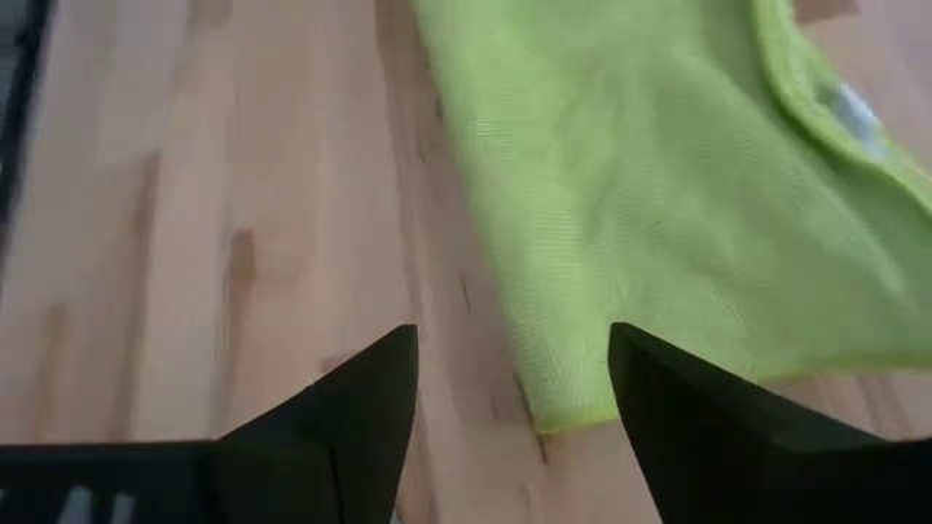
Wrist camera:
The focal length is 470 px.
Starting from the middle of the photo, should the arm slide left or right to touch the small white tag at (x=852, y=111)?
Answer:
right
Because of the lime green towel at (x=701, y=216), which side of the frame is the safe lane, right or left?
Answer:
left
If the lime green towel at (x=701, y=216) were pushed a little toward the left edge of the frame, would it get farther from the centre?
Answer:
no
